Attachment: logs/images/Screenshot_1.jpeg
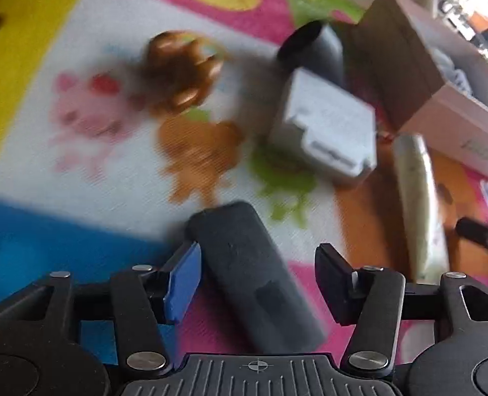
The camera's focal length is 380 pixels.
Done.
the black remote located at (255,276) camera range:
168 millimeters.
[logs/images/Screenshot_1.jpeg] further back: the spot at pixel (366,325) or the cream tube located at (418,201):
The cream tube located at (418,201).
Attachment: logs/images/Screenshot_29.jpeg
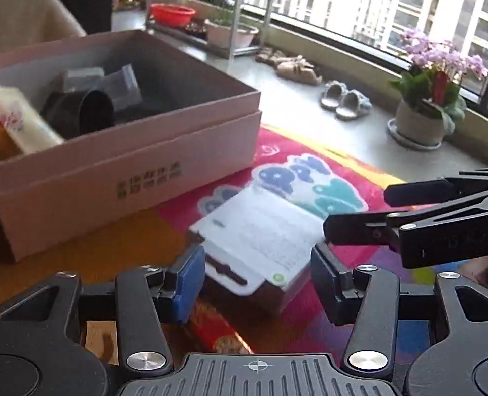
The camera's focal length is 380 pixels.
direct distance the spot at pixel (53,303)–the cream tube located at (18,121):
218 millimeters.
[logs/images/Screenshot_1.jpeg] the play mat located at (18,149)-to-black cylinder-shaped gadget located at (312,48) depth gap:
96 millimeters.
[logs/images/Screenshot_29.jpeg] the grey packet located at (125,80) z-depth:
324 millimeters.
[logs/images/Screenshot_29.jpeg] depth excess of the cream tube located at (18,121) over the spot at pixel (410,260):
83 millimeters.
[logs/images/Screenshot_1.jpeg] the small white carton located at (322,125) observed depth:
228 millimeters.
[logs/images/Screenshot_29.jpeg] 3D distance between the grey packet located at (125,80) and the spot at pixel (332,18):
2231 millimeters.
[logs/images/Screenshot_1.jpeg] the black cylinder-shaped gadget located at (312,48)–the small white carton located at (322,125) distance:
67 millimeters.
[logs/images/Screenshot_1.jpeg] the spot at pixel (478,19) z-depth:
1871 millimeters.
